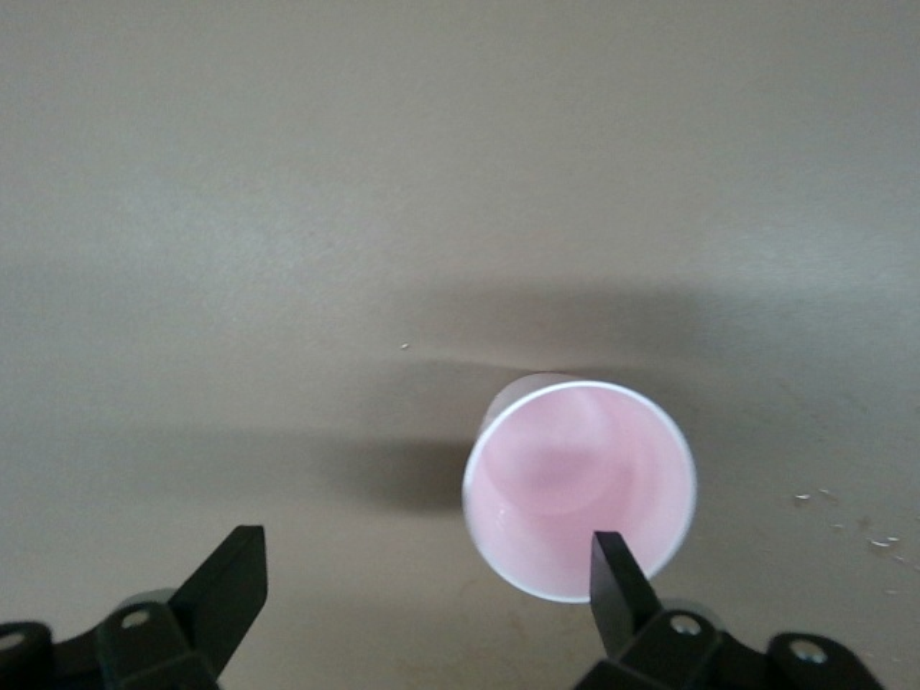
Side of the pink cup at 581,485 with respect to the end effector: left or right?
Right
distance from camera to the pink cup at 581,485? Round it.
10 in
